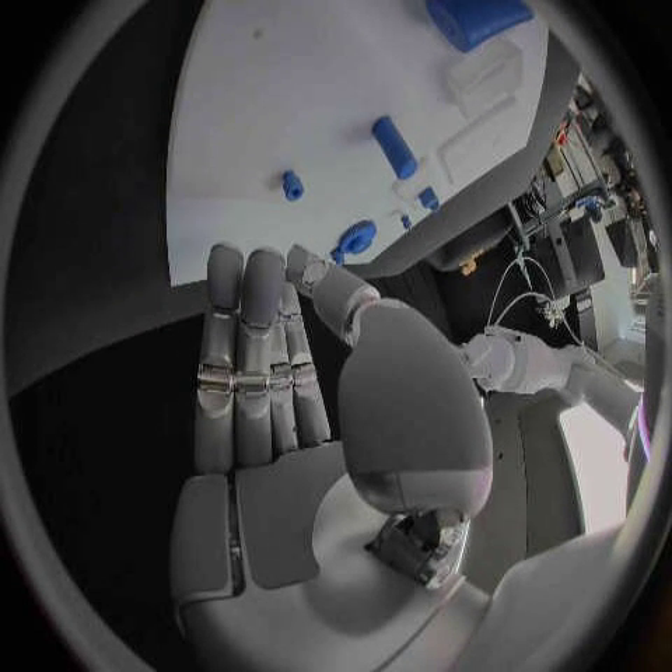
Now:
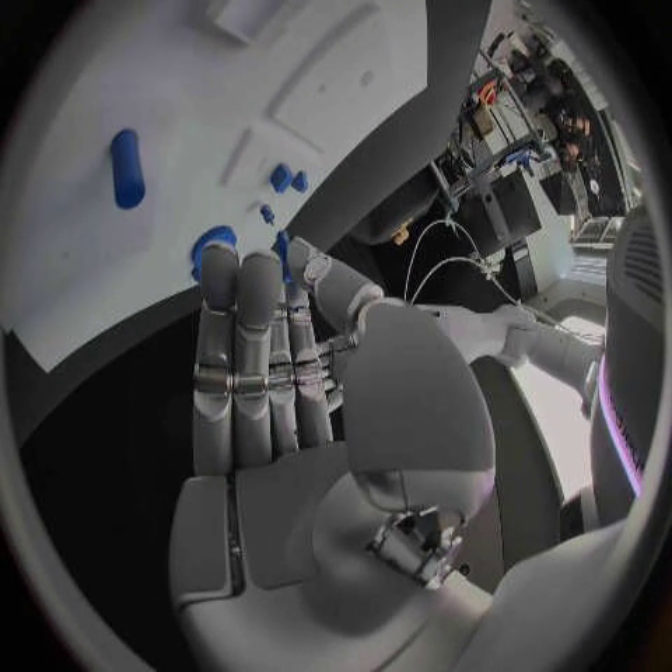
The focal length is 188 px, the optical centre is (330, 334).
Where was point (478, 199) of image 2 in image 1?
[548, 241]
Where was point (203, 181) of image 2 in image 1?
[387, 180]
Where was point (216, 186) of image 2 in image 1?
[389, 188]
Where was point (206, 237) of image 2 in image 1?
[361, 225]
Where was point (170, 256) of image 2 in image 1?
[332, 229]
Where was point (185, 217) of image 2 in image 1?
[362, 202]
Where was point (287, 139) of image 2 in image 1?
[440, 170]
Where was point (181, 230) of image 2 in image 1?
[353, 211]
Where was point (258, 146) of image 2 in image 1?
[425, 170]
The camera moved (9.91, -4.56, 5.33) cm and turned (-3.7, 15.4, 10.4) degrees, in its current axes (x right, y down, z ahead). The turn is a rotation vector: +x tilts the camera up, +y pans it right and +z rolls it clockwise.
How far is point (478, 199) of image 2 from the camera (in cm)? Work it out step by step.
Same point in image 1: (548, 241)
Lens distortion: too large to triangulate
Depth by eye: about 75.4 cm
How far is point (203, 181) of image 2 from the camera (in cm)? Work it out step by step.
Same point in image 1: (387, 180)
Lens distortion: too large to triangulate
Depth by eye: about 12.0 cm
